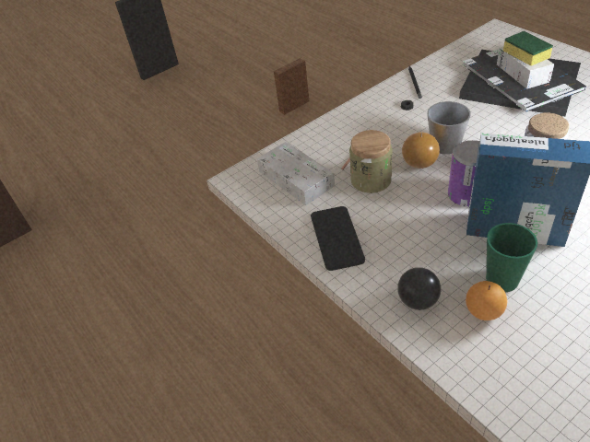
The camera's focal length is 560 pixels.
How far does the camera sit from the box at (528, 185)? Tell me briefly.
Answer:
About 0.92 m.
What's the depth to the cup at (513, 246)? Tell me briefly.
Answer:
0.93 m.
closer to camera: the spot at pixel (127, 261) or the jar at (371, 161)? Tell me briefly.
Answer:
Going with the jar at (371, 161).
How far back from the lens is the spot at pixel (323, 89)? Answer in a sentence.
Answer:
The spot at pixel (323, 89) sits about 2.76 m away.
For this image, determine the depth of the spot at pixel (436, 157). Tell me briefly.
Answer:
Depth: 1.14 m.
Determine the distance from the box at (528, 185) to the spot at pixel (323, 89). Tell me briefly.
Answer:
Best guess: 1.95 m.
